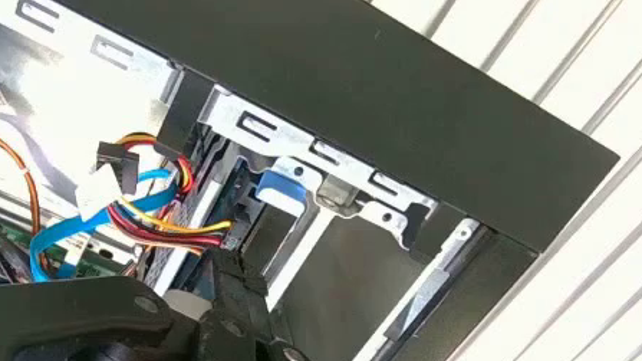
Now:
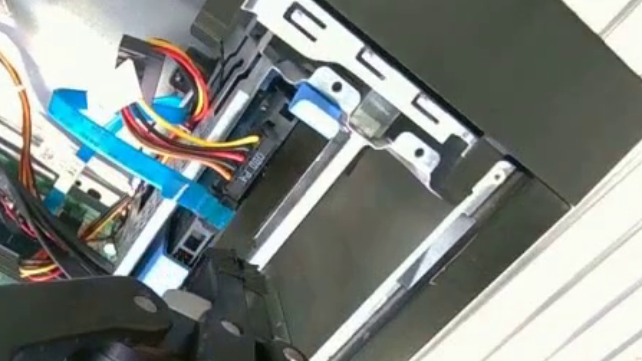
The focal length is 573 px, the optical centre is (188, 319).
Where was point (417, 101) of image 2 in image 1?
[373, 178]
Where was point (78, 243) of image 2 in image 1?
hidden
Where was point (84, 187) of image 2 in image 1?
[95, 249]
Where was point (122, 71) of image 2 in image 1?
[102, 174]
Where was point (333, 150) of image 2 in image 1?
[306, 222]
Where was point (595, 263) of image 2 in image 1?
[612, 258]
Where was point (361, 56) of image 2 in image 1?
[313, 148]
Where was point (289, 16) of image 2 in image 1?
[241, 123]
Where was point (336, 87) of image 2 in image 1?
[298, 171]
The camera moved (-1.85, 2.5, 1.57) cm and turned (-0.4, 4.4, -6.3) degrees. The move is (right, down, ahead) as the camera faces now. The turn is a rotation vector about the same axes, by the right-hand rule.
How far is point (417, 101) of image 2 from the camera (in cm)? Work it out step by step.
In image 1: (373, 178)
Lens distortion: small
Corrected for the turn = (373, 178) rotated by (0.4, -4.4, 6.3) degrees = (340, 195)
Shift in y = 195 - 101 = 94 px
Pixels from centre = 195 - 319 = -124 px
Depth = (focal length * move down - pixels from centre * move ahead) / shift = (573 * 2.5 - (-124) * 1.57) / 94 = (1432.5 - (-194.68)) / 94 = 1627.18 / 94 = 17.3 cm
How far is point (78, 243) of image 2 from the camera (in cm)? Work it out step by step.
In image 1: hidden, so can't triangulate
Estimated depth: about 29.2 cm
